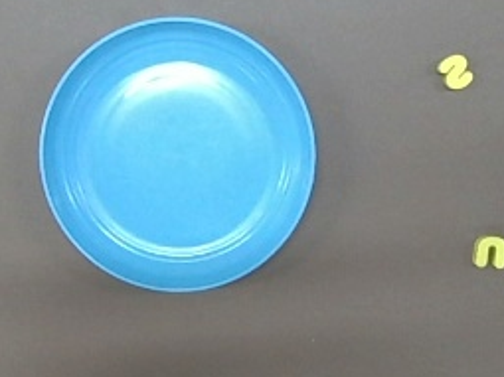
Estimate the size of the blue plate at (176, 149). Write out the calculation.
True size ≈ 19.7 cm
Edge pixels: (40, 154), (315, 154)
Size in pixels = 315 - 40 = 275 px
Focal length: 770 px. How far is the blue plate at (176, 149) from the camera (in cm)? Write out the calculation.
Distance = focal length · true size / size in pixels = 770 · 19.7 / 275 = 55.2 cm
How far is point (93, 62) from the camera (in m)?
0.547
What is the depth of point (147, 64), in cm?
55.6
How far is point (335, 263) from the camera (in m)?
0.584
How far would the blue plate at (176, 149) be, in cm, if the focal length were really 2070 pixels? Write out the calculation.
Distance = focal length · true size / size in pixels = 2070 · 19.7 / 275 = 148.3 cm
